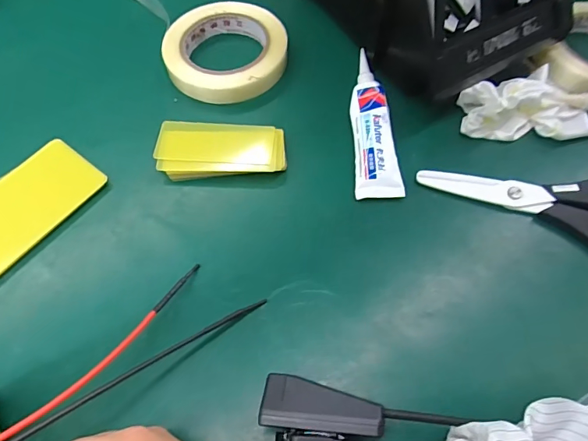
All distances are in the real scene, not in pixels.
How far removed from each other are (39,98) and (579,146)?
481mm

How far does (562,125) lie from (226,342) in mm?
322

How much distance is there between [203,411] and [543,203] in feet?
0.94

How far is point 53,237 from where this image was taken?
0.35 m

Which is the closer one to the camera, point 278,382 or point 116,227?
point 278,382

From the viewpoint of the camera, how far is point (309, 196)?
36.3 centimetres

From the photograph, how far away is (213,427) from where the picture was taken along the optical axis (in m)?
0.28

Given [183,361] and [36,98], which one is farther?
[36,98]

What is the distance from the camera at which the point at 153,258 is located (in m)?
0.34

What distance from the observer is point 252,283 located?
0.33 metres

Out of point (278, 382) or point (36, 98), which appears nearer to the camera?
point (278, 382)

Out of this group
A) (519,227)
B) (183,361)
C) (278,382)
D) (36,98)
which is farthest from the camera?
(36,98)

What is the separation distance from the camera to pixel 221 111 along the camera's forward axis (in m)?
0.41

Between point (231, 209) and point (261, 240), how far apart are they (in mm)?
38

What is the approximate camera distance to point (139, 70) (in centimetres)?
43.1

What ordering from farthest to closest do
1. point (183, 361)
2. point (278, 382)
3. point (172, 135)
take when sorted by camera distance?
point (172, 135), point (183, 361), point (278, 382)

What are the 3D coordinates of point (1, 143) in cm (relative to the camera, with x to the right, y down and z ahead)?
(-25.5, -6.7, 38.9)

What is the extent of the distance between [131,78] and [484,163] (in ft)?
1.09

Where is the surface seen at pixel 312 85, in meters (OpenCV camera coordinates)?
(0.017, -0.125, 0.411)

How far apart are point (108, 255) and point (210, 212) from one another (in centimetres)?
8.3

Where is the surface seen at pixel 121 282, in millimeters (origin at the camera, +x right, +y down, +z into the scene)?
(-127, 46, 328)

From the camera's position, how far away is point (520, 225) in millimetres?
342

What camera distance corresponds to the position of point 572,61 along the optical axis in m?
0.43
